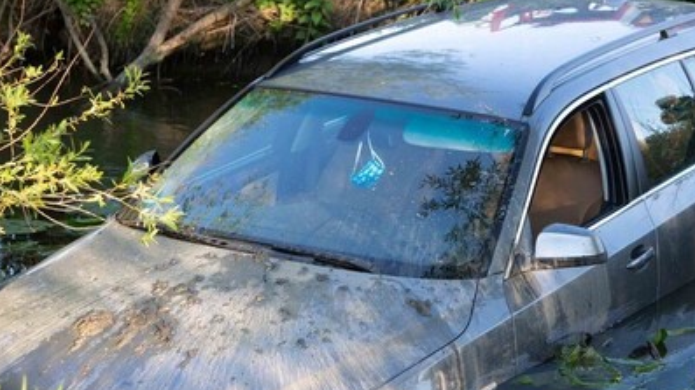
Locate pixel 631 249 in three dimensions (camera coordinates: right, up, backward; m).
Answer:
(1.25, -0.24, -7.36)

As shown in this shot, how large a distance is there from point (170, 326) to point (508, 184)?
1544 millimetres

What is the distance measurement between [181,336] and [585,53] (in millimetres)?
2493

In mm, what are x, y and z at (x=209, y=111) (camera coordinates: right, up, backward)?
(-1056, 642, -13069)

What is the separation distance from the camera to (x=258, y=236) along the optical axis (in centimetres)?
677

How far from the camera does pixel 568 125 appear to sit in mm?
7325

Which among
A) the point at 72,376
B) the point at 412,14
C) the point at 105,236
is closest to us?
the point at 72,376

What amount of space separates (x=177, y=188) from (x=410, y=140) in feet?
3.32

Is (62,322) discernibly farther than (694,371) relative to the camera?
No

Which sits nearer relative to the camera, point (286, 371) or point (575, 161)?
point (286, 371)

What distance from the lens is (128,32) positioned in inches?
547

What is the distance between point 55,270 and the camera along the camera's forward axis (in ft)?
22.1

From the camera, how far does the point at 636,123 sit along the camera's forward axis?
7612 mm

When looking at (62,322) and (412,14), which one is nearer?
(62,322)

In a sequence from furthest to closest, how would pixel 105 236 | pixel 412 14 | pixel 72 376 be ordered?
pixel 412 14
pixel 105 236
pixel 72 376

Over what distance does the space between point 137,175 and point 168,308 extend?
2.45 feet

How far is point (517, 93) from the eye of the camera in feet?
23.4

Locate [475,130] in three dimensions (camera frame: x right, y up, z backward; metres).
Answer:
(0.53, 0.27, -7.01)

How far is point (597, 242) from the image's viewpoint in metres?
6.74

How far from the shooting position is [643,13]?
8.47 metres

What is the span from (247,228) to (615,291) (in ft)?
5.41

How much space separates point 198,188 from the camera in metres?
7.14

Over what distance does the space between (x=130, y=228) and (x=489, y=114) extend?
5.14 feet
